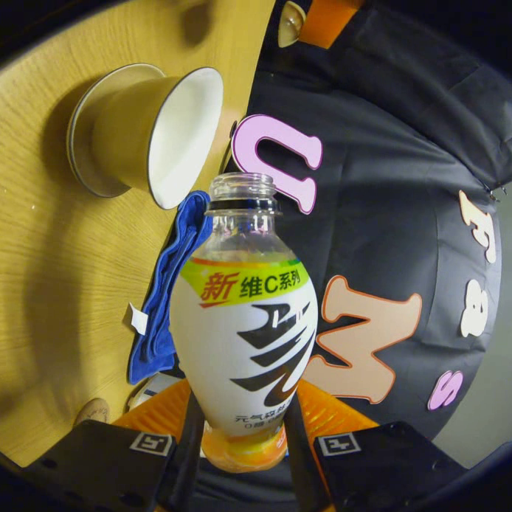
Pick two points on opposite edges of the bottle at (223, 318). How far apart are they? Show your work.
True size ≈ 5.8 cm
Endpoints: (169, 308), (314, 336)
Size in pixels = √((314 − 169)² + (336 − 308)²) = 148 px
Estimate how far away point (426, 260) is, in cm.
62.1
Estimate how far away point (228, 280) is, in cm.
7.9
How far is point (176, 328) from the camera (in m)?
0.09
